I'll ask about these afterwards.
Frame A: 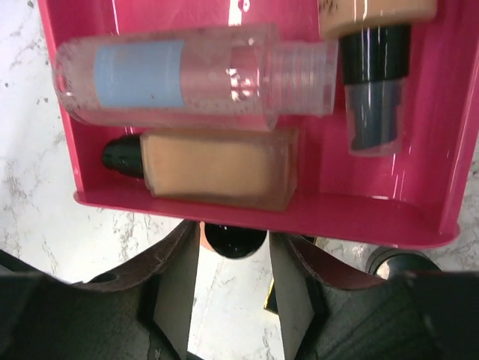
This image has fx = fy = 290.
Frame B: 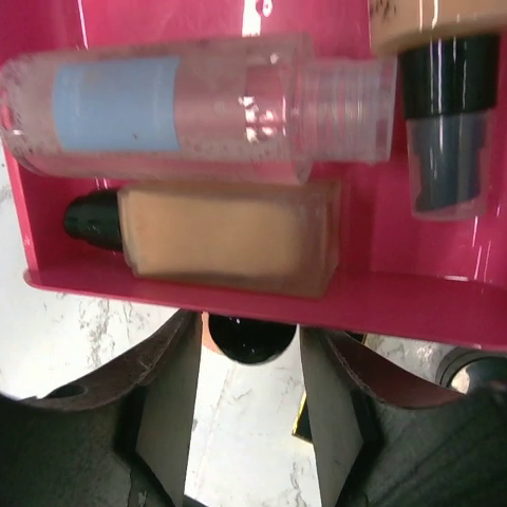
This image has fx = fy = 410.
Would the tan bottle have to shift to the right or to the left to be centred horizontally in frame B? Left
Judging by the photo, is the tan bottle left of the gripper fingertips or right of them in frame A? Right
